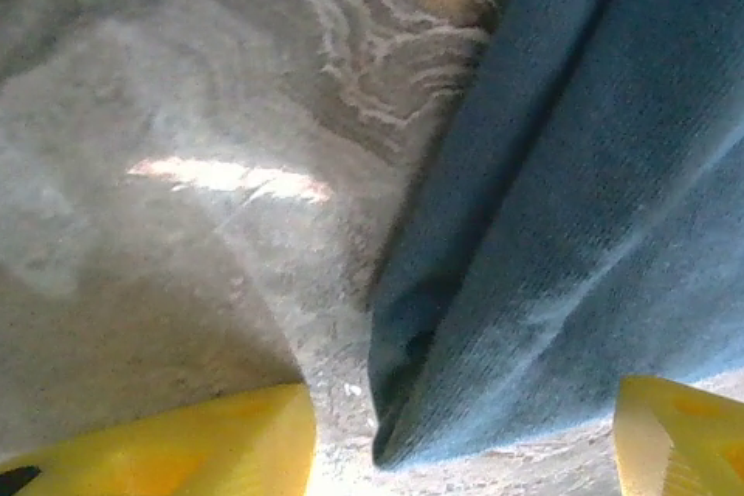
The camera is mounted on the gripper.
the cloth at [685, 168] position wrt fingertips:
2.5 centimeters right, 4.3 centimeters up, 0.5 centimeters back
